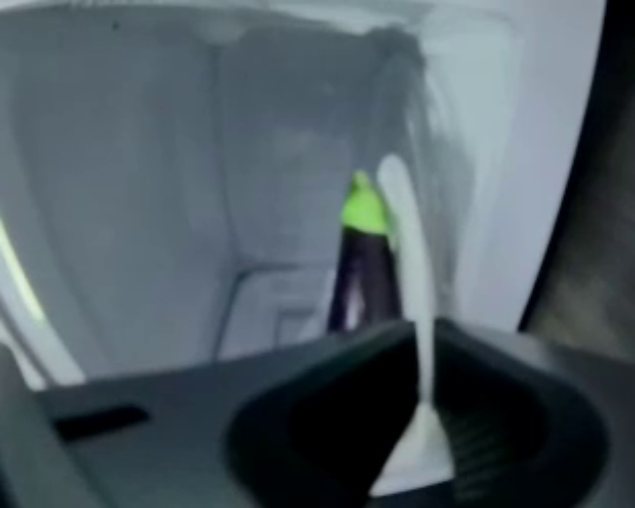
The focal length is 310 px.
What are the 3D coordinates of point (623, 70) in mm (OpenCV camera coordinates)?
(92, -54, 52)

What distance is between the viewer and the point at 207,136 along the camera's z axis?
0.973ft

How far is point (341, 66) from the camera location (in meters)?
0.250

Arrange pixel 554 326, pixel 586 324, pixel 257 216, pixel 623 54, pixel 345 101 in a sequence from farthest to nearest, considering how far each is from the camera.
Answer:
pixel 257 216
pixel 345 101
pixel 554 326
pixel 586 324
pixel 623 54

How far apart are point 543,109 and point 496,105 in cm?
1.5

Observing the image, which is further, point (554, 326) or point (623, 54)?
point (554, 326)

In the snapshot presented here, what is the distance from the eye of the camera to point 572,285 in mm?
96

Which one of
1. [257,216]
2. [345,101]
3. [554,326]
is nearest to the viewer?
[554,326]

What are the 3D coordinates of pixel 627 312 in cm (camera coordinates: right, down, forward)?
(9.6, 2.6, 6.9)

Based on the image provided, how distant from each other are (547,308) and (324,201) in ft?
0.901

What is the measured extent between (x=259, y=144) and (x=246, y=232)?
11.2cm

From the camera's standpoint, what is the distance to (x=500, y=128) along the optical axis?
7.1 centimetres

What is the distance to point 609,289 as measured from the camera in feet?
0.252

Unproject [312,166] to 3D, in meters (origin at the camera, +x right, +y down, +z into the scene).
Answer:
(-0.008, -0.092, 0.329)

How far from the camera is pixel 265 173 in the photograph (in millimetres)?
334

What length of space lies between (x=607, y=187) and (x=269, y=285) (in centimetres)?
36.2

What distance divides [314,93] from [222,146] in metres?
0.111

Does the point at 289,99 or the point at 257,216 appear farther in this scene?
the point at 257,216

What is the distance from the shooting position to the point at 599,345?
84 mm

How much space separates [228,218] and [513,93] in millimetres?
342

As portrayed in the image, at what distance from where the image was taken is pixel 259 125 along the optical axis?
0.300 metres

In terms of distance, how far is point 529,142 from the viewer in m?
0.072

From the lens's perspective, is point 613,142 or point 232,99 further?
point 232,99
